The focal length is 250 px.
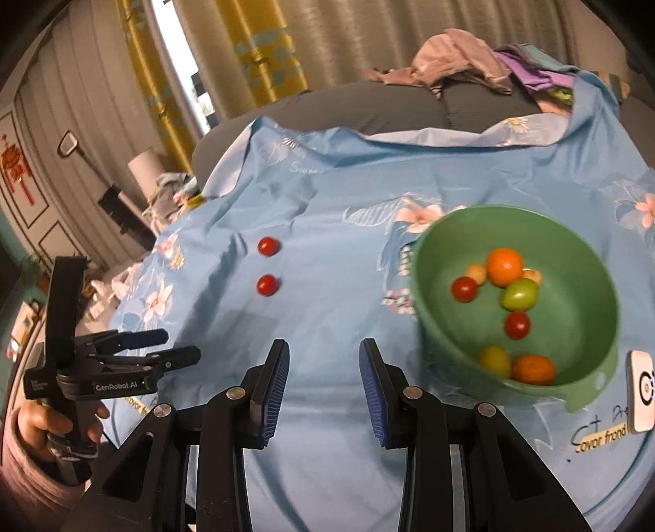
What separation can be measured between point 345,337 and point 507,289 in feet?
0.579

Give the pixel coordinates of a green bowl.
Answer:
[590, 286]

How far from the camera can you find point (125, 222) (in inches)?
42.19

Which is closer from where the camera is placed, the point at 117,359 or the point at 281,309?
the point at 117,359

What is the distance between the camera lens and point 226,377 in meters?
0.255

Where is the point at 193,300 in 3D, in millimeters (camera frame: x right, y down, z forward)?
(-186, 28, 317)

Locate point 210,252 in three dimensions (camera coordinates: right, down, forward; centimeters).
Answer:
(-19.9, -4.8, 39.8)

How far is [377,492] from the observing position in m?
0.137

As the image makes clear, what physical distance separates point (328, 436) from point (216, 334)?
0.200 metres

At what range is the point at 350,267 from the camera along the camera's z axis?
32.7 centimetres

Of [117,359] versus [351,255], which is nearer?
[117,359]

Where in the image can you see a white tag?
(643, 392)

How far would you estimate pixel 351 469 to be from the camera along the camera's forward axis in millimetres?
158

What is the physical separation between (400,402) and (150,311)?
1.522ft

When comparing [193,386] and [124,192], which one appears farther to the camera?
[124,192]

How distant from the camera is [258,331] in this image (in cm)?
29.3

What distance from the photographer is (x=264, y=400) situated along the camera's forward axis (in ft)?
0.242

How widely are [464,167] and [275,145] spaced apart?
0.463 metres

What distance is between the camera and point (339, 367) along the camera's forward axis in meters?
0.228
